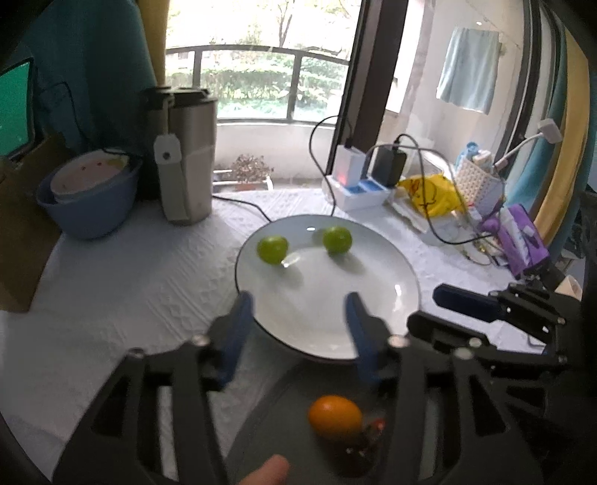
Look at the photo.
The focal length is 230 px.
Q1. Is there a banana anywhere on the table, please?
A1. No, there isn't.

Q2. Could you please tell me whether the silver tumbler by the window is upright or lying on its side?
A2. Upright

Q3. With the point at (x=479, y=218) as zero, what's the depth of the point at (x=256, y=55) in inches? Round it. Number only.
A3. 36

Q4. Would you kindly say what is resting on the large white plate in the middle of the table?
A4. Two small round green fruits are on the plate.

